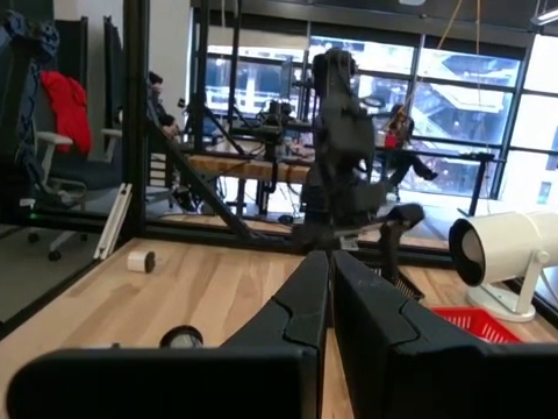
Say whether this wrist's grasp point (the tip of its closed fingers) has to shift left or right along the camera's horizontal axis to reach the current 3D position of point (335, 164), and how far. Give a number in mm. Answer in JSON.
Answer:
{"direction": "right", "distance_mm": 56}

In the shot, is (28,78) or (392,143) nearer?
(28,78)

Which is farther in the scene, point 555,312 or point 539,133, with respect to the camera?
point 539,133

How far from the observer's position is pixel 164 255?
691 millimetres

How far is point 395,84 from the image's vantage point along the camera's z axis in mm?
3930

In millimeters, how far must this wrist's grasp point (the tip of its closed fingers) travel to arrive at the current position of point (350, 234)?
400

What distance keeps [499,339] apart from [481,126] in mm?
4189

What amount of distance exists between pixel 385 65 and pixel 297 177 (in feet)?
9.059

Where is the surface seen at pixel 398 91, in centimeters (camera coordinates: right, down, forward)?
(126.9, -125.3, 393.9)

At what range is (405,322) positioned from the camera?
0.064 meters

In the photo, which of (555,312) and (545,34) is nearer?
(555,312)

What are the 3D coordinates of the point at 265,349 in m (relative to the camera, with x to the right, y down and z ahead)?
(-0.001, 0.013, 0.036)

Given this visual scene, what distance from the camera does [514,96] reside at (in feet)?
12.687

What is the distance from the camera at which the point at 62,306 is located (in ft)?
1.653

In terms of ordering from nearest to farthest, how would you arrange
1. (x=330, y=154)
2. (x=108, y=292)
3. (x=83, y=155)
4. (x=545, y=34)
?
(x=330, y=154) < (x=108, y=292) < (x=83, y=155) < (x=545, y=34)

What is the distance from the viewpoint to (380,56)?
12.702 feet

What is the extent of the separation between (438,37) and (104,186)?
136.40 inches

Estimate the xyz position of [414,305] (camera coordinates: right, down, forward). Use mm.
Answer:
(26, 18, 71)

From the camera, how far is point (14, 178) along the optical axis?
765mm

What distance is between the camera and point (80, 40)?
3254 mm

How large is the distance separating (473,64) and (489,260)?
160.36 inches

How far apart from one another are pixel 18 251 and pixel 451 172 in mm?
3980

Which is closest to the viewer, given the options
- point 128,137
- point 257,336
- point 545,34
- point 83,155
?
point 257,336

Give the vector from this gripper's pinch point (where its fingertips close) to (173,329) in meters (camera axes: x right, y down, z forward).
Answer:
(-0.126, 0.109, 0.296)

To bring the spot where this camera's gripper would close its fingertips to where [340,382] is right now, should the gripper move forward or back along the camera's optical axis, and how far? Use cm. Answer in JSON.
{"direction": "forward", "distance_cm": 29.7}

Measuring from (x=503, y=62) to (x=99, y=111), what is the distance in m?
4.070

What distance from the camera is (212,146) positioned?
6.895 ft
